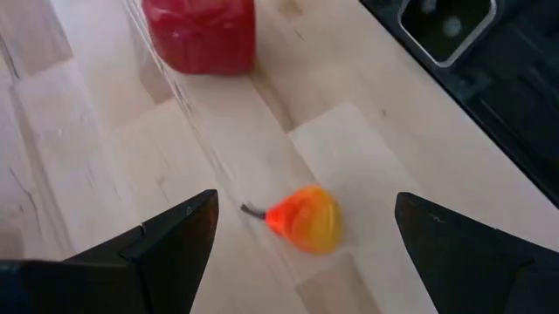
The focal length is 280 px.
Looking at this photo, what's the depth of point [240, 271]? 13.7 cm
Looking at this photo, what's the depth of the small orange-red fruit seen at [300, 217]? 12.1 cm
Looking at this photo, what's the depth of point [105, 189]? 15.3 cm
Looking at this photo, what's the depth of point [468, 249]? 7.0 cm
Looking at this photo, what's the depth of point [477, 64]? 14.9 cm
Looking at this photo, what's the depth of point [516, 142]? 15.3 cm
